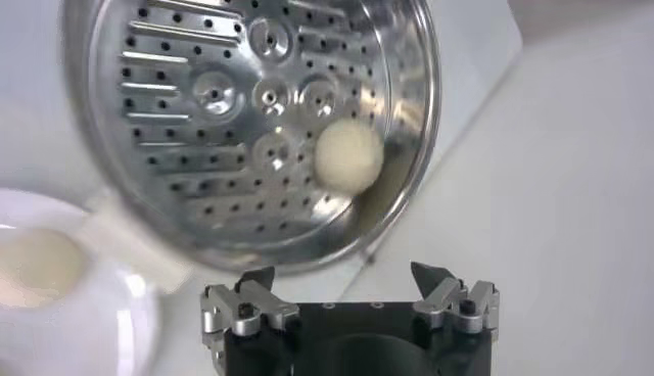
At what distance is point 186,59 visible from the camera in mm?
280

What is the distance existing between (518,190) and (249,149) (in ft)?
1.35

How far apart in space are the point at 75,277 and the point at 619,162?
68.8cm

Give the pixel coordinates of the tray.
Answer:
[205,112]

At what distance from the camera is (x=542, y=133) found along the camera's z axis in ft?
1.81

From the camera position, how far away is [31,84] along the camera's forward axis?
345 mm

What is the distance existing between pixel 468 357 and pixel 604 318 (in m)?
0.31

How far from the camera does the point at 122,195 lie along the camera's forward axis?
223 millimetres

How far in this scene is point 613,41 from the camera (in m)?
0.59

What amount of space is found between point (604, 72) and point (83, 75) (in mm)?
723

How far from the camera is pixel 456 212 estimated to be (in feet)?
1.82

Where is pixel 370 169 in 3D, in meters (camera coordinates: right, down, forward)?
(0.041, -0.025, 0.339)

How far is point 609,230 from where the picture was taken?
392 mm

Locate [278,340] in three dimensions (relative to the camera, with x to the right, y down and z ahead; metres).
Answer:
(-0.022, 0.062, 0.142)

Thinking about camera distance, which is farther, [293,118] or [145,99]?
[293,118]

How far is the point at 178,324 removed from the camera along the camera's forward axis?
44.4cm

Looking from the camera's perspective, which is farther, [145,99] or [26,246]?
[26,246]

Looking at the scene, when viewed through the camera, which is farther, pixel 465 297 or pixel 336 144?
pixel 336 144

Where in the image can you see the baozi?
(349, 154)
